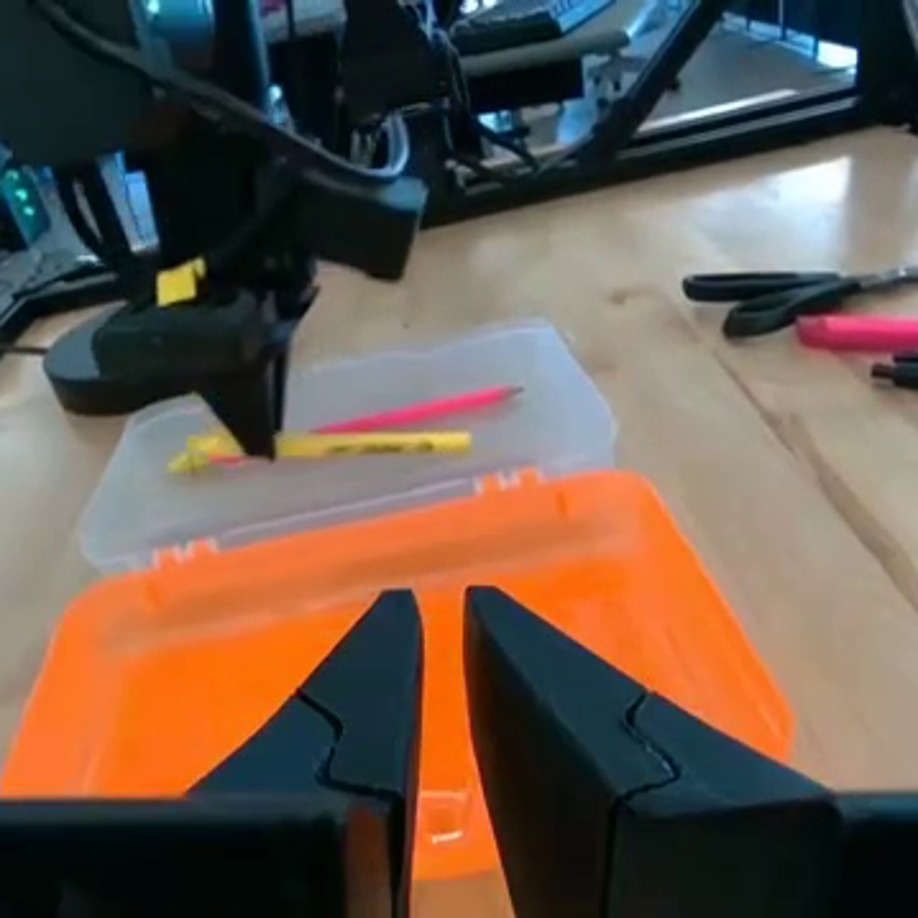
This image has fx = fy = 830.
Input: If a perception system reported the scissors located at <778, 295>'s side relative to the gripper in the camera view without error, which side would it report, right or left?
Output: Right.
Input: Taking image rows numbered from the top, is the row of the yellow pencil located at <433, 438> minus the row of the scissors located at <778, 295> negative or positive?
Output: Positive.
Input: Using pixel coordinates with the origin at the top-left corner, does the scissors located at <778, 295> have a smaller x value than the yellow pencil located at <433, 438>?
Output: No.
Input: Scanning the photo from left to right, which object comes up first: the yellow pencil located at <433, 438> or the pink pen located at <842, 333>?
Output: The yellow pencil.
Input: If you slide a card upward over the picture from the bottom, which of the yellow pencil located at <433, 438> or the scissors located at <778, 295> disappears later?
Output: The scissors.
